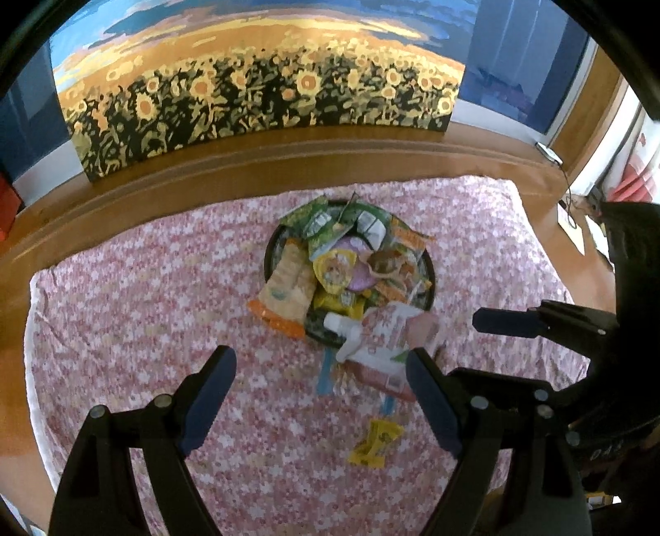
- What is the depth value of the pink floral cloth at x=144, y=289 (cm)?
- 22.3 centimetres
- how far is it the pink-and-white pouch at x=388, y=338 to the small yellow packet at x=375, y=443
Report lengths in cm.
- 8.7 centimetres
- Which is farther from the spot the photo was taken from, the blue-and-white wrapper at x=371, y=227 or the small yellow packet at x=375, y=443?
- the blue-and-white wrapper
